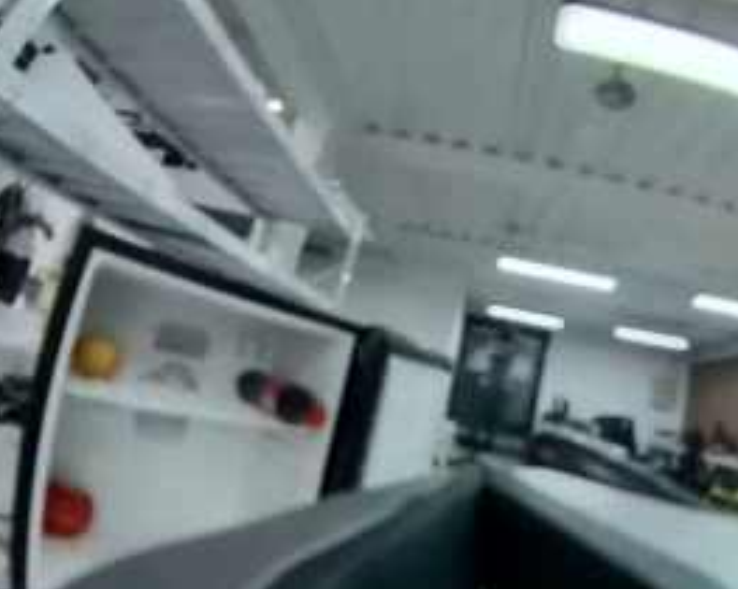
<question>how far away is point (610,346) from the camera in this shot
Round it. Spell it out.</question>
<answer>Five hundred thirty-five centimetres</answer>
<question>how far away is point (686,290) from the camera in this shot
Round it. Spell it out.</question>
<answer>Three hundred ninety centimetres</answer>
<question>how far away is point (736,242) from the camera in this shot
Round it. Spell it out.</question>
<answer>Two hundred seventy-three centimetres</answer>
